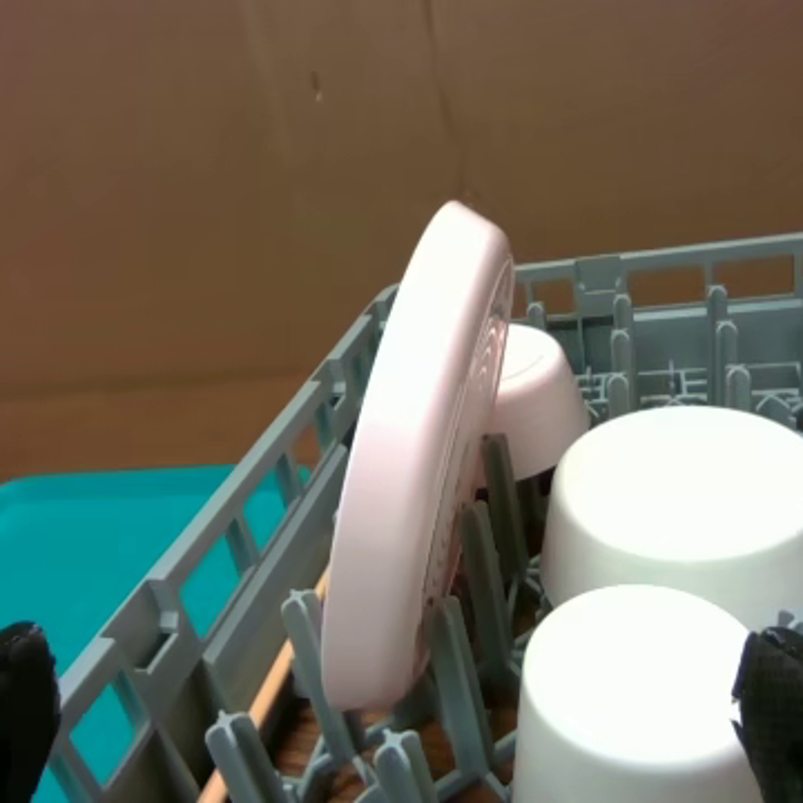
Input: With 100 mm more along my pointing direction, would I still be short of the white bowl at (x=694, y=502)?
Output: Yes
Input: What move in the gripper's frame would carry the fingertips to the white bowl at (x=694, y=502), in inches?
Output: 4.0 to the right; 2.5 down; 5.5 forward
